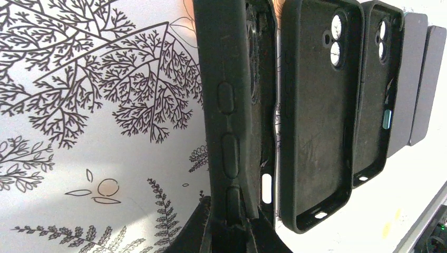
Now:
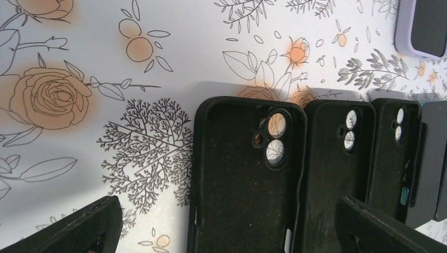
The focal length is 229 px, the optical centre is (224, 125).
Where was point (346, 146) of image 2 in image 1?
[332, 61]
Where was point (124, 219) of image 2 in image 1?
[31, 157]
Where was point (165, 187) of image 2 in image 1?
[97, 105]
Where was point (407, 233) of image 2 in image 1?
on the gripper
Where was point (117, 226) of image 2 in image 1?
on the gripper
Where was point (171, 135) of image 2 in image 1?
[92, 20]
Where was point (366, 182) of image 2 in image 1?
[353, 103]
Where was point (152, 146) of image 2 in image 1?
[59, 36]
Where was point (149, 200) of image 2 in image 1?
[73, 126]
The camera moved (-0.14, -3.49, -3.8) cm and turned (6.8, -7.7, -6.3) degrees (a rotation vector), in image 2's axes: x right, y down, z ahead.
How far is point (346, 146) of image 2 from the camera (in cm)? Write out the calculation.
Same point in image 1: (332, 61)
Lens distortion: small
Corrected for the turn = (332, 61) rotated by (-6.8, 7.7, 6.3) degrees = (375, 100)
Shift in y = 100 − 146 = -46 px
Pixels from centre = 100 − 125 = -25 px
Depth = (focal length × move down − pixels from centre × move ahead) / shift = (229 × (-3.49) − (-25) × (-3.8)) / (-46) = (-799.21 − 95) / (-46) = -894.21 / (-46) = 19.4 cm
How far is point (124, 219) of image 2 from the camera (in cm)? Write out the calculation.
Same point in image 1: (31, 157)
Lens distortion: small
Corrected for the turn = (31, 157) rotated by (-6.8, 7.7, 6.3) degrees = (72, 162)
Shift in y = 162 − 219 = -57 px
Pixels from centre = 162 − 125 = 37 px
Depth = (focal length × move down − pixels from centre × move ahead) / shift = (229 × (-3.49) − 37 × (-3.8)) / (-57) = (-799.21 − (-140.6)) / (-57) = -658.61 / (-57) = 11.6 cm
